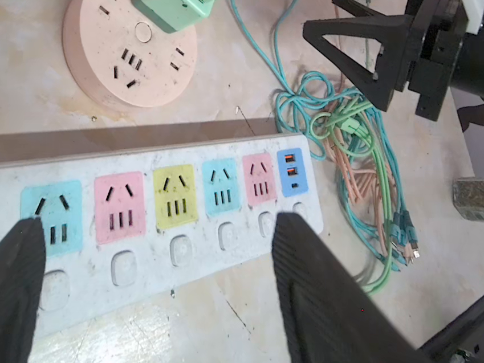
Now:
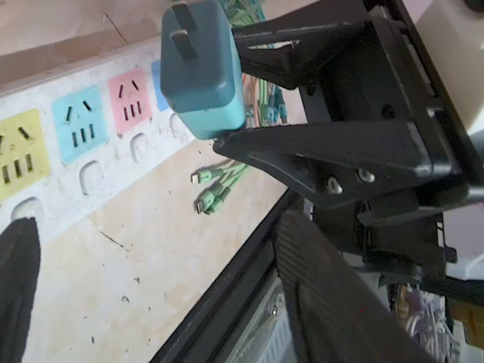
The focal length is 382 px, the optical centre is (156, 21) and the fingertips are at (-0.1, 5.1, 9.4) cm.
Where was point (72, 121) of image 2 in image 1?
[215, 183]
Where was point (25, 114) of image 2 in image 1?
[184, 166]
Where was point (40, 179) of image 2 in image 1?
[190, 222]
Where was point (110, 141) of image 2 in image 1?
[242, 209]
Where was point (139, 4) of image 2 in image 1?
[265, 104]
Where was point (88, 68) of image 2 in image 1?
[228, 143]
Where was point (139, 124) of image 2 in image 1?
[266, 202]
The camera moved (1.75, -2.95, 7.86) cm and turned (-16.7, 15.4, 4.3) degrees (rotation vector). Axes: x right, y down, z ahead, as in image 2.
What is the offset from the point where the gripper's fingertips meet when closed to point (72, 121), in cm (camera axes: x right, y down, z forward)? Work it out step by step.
Same point in image 1: (215, 183)
Lens distortion: small, but non-square pixels can throw off triangulation
Estimated depth ≈ 21.7 cm
Right of the camera ≈ -4.8 cm
Down from the camera ≈ 5.3 cm
From the fingertips = (right, down, depth) − fingertips = (-4.8, 5.3, 21.7) − (-0.1, 5.1, 9.4) = (-4.7, 0.2, 12.3) cm
Would closing now pinch that exact spot? no
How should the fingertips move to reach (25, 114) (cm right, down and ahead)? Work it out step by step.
Same point in image 1: (184, 166)
Lens distortion: small, but non-square pixels can throw off triangulation
Estimated depth ≈ 19.6 cm
Right of the camera ≈ -6.8 cm
Down from the camera ≈ 4.5 cm
From the fingertips = (right, down, depth) − fingertips = (-6.8, 4.5, 19.6) − (-0.1, 5.1, 9.4) = (-6.7, -0.6, 10.2) cm
Would closing now pinch that exact spot? no
